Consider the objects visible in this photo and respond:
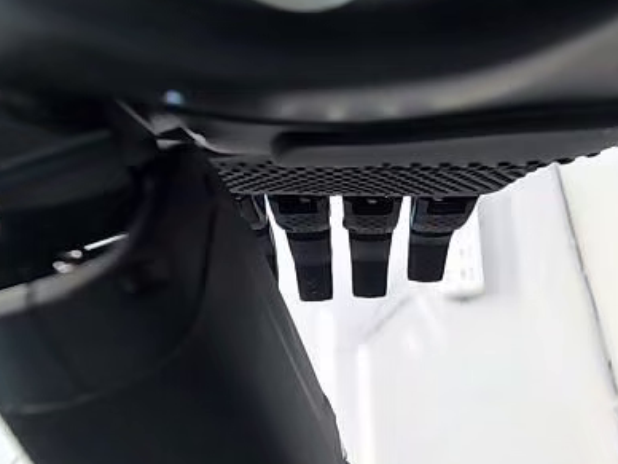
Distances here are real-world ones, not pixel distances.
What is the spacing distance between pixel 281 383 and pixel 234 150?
34 millimetres

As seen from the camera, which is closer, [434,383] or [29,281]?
[29,281]

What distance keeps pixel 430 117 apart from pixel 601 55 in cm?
2.0

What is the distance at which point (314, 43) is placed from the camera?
5.2 cm

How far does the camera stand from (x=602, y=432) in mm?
474

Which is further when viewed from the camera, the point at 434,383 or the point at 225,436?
the point at 434,383

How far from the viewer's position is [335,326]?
0.639m

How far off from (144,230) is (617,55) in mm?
58

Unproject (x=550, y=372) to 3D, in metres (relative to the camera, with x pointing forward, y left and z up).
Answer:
(0.521, -0.278, -0.161)

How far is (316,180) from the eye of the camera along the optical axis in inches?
3.55

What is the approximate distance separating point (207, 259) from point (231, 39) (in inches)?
1.01

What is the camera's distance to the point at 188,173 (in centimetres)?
6.4

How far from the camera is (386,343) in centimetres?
60.5

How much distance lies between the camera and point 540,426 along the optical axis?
0.497 meters

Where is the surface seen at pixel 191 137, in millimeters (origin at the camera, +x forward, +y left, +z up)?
(66, 15, 12)

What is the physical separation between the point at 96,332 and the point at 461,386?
56.0 cm

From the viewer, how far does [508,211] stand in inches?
24.72

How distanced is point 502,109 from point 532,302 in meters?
0.573

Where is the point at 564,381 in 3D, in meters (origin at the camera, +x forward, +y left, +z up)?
(0.511, -0.290, -0.170)

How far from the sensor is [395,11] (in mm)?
50
